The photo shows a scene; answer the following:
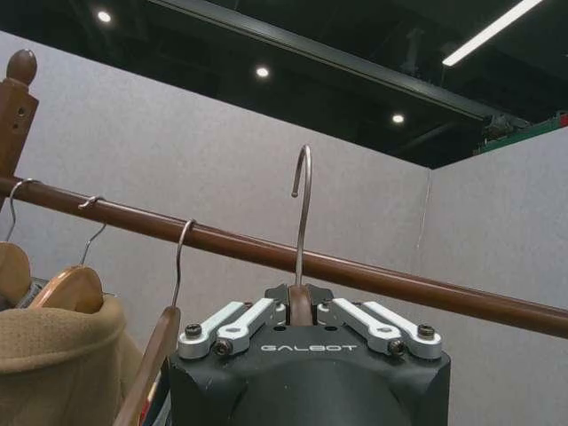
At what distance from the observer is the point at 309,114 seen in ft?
11.369

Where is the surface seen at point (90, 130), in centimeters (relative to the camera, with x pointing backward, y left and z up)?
(-177.6, 97.1, 43.9)

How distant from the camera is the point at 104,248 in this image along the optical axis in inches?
70.64

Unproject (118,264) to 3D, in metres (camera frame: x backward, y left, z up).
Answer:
(-1.811, 0.844, -0.260)

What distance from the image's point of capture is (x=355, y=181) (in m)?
1.878

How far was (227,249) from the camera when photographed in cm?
31.9

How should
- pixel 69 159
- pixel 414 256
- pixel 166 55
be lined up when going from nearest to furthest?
pixel 414 256 → pixel 69 159 → pixel 166 55

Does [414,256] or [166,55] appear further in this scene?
[166,55]

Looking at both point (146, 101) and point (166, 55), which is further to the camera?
point (166, 55)

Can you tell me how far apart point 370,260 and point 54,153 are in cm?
162.6

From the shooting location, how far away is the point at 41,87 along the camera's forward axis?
1721 mm

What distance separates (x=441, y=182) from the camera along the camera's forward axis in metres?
1.719

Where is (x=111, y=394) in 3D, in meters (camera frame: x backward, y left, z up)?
(-0.372, 0.182, -0.194)

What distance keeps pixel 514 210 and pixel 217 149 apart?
1.403 metres

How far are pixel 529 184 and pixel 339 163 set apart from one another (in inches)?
34.13

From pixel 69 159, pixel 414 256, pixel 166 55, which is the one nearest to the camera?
pixel 414 256

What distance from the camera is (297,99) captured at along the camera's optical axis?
342.8cm

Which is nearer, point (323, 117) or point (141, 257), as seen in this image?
point (141, 257)

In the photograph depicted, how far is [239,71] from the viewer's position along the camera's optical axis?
3.298 metres

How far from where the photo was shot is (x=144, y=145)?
1.838 metres

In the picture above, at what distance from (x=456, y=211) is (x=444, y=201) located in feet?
0.364

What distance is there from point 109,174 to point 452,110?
2.851m

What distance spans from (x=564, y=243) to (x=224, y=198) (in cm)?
153.5
